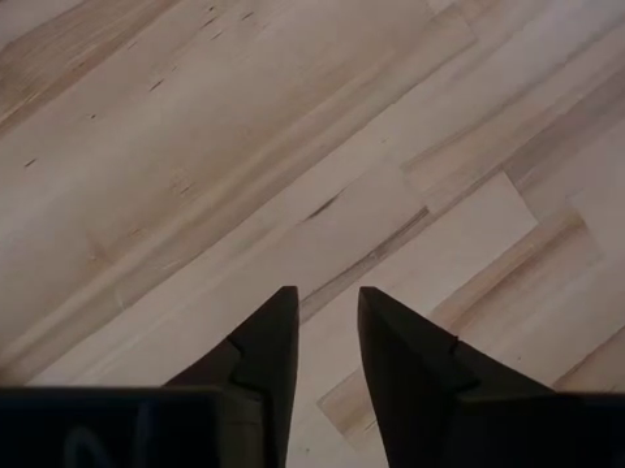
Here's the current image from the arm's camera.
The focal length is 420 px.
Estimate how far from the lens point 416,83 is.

246 millimetres.

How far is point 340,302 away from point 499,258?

103 millimetres.

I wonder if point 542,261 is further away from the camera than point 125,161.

Yes.

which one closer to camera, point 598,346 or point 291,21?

Point 291,21.

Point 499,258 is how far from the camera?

265 millimetres.

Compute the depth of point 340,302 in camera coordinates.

252 millimetres.

